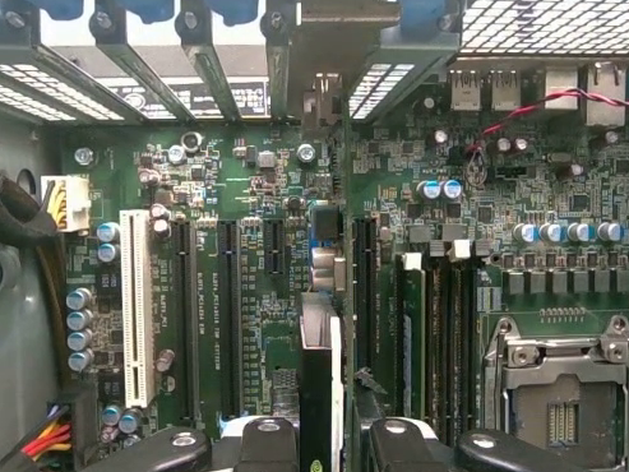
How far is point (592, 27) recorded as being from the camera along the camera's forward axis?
0.17 meters

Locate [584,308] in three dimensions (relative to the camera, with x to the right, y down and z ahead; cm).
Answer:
(12.9, 3.4, 24.1)

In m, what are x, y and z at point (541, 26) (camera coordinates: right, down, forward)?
(0.075, -0.069, 0.166)

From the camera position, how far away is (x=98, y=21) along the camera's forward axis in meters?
0.12

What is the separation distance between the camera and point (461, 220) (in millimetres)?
235

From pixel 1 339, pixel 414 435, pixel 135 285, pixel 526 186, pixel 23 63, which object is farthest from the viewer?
pixel 526 186

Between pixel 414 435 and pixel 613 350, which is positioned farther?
pixel 613 350

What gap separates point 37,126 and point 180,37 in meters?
0.13

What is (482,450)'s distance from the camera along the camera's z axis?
0.318ft

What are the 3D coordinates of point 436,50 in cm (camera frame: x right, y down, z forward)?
(3.0, -4.6, 12.4)

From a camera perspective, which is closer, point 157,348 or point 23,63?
point 23,63

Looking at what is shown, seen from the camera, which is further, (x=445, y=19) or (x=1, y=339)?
(x=1, y=339)

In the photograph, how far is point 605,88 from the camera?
0.21 meters

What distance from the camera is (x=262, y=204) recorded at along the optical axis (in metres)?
0.23

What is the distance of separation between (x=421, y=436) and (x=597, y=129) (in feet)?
0.63

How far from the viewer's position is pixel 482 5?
5.82 inches

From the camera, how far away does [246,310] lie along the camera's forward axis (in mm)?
231

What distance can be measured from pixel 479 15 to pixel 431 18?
48mm

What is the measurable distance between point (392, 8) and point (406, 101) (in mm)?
115

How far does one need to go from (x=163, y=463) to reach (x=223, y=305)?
0.464 feet

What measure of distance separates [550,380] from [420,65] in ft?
0.56

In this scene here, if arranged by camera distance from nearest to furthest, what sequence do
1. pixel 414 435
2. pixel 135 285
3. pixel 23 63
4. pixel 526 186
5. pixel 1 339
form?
pixel 414 435, pixel 23 63, pixel 1 339, pixel 135 285, pixel 526 186

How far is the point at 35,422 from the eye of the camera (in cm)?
20.7
